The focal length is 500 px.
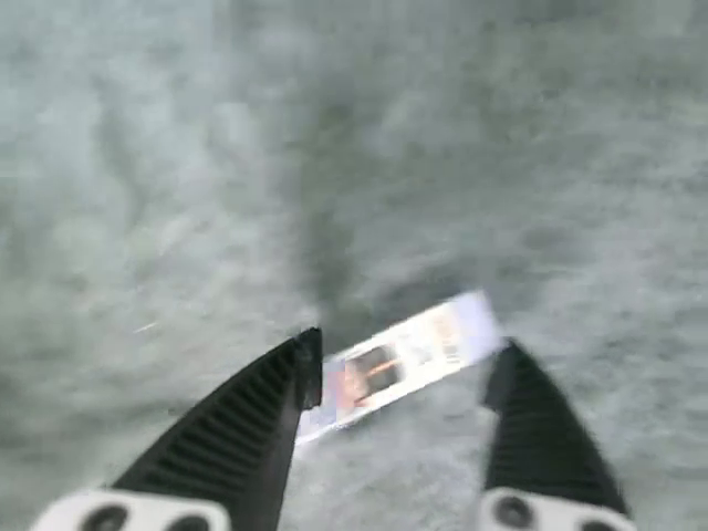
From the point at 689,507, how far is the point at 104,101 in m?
0.21

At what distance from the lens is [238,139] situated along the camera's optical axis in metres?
0.11

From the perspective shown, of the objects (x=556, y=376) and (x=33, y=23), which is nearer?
(x=33, y=23)

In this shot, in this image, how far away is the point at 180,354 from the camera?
0.14m

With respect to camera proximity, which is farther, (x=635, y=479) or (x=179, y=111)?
(x=635, y=479)

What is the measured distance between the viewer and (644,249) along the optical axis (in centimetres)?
12.4

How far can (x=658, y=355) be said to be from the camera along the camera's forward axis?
0.455 feet

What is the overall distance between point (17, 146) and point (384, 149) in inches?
3.29

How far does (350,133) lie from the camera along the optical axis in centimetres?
11.2

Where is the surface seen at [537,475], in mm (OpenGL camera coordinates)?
(29, -35, -85)

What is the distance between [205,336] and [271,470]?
0.05 m

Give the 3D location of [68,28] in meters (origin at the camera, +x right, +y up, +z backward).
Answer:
(-0.061, 0.049, -0.102)

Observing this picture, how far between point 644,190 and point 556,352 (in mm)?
48

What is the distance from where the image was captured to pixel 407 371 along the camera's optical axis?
0.433 feet

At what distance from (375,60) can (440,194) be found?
33mm

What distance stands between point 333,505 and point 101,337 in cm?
9.1

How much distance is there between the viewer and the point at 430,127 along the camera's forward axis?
0.365ft

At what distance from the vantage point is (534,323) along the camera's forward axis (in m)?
0.13

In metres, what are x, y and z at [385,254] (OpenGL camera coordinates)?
(0.005, 0.003, -0.126)

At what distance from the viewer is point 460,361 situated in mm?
130
